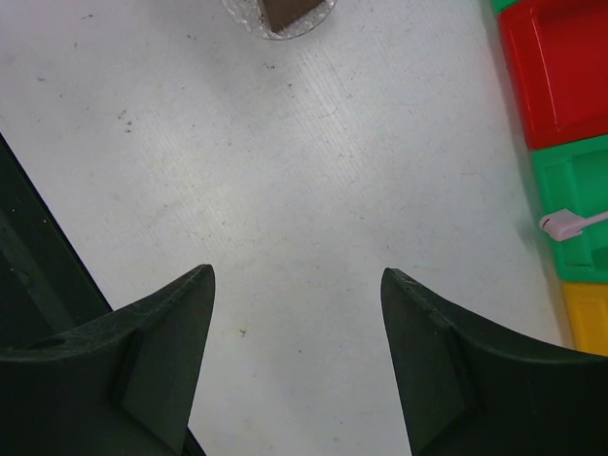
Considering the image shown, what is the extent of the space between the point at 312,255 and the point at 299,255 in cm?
1.3

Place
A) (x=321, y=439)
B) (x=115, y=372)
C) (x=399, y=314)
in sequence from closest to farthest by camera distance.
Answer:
(x=115, y=372)
(x=399, y=314)
(x=321, y=439)

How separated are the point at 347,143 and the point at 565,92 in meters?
0.203

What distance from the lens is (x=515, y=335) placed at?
0.269 feet

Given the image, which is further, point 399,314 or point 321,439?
point 321,439

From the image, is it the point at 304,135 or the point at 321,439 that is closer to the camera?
the point at 304,135

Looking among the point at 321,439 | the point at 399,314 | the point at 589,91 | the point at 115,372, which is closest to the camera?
the point at 115,372

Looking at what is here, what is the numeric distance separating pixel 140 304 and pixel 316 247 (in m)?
0.281

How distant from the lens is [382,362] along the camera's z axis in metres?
0.384

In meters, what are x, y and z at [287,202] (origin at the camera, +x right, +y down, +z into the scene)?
(-0.016, -0.025, 0.374)

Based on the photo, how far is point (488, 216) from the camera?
365 millimetres

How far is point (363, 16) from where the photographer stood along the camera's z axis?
1.157 ft

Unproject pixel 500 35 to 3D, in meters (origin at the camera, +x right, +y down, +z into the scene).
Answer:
(0.180, -0.177, 0.348)

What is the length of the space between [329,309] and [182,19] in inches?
12.36

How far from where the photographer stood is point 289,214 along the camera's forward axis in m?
0.375

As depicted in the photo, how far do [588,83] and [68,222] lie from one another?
0.516 metres

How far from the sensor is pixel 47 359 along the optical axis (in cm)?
5.7

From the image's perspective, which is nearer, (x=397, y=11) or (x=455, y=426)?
(x=455, y=426)

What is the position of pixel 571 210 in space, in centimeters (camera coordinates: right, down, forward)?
(22.4, -1.5, 31.7)

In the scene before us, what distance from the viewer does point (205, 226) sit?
38.0 centimetres

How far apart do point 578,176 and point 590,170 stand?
0.45 inches

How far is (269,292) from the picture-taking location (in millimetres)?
383

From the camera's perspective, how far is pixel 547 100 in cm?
31.1
